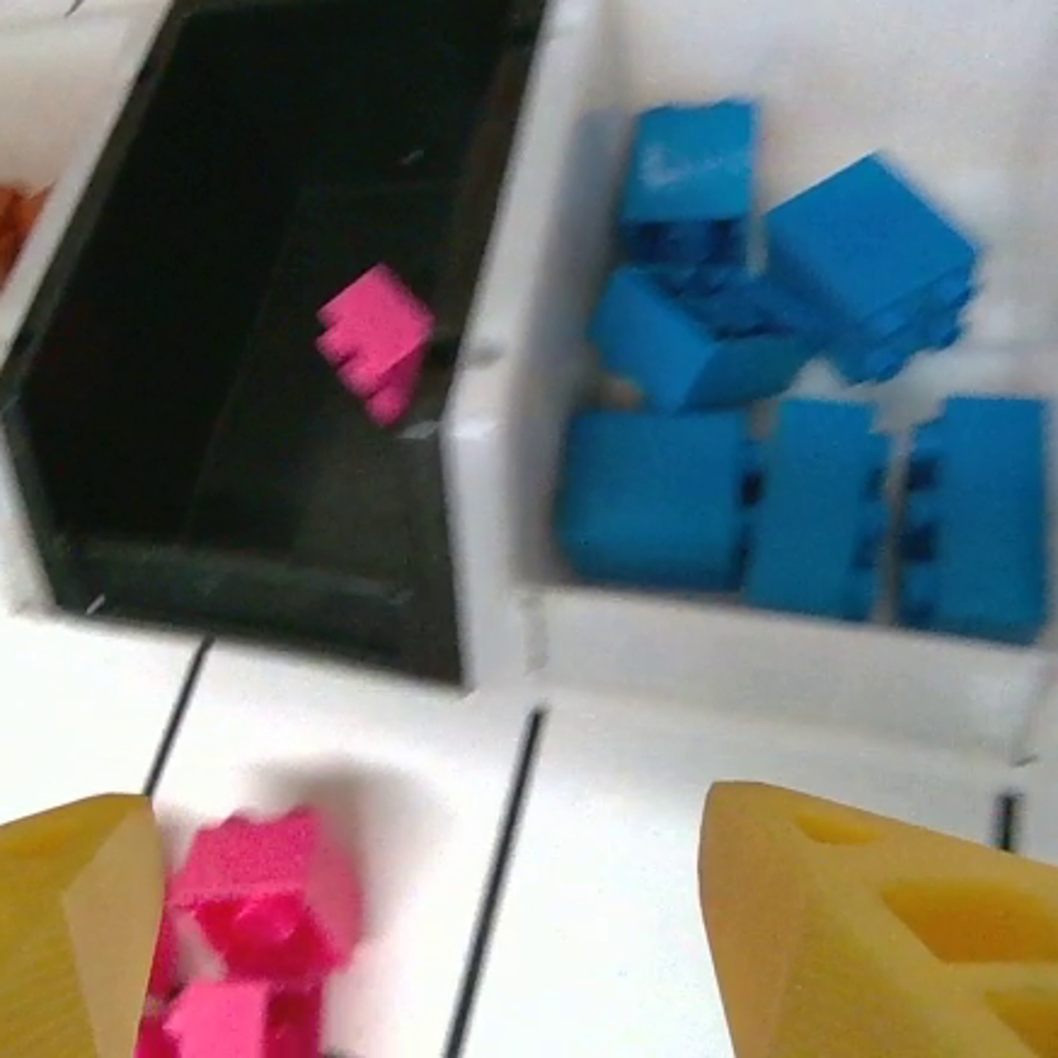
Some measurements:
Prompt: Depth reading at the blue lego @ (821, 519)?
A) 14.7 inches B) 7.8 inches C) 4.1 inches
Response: B

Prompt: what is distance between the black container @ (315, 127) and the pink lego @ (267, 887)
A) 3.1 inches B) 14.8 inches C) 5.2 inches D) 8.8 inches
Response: D

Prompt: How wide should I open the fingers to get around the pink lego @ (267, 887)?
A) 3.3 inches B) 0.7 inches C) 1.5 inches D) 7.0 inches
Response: C

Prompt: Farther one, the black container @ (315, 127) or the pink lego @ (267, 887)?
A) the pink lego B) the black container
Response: B

